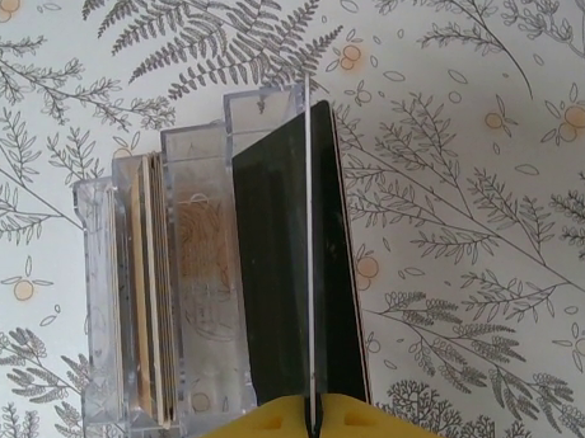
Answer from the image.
Judging from the image, how far is the thin dark card at <276, 272> from the spot at pixel <266, 342>? The vector from the thin dark card at <276, 272> to the spot at pixel <266, 342> has a length of 2.1 cm.
What's the straight distance from the spot at pixel <394, 145> over to the spot at pixel <71, 432>? The spot at pixel <394, 145> and the spot at pixel <71, 432> sit about 20.1 cm from each other.
Does the thin dark card at <276, 272> appear deeper in the image than the spot at pixel <71, 432>? No.
How far into the scene is the spot at pixel <266, 342>, counting from the camera? The distance from the camera to the spot at pixel <266, 342> is 13.9 cm.
For this image, determine the depth of the spot at pixel <65, 27>. The spot at pixel <65, 27> sits 25.9 cm from the camera.
What's the depth of the spot at pixel <527, 371> in this frame? The spot at pixel <527, 371> lies at roughly 22.3 cm from the camera.
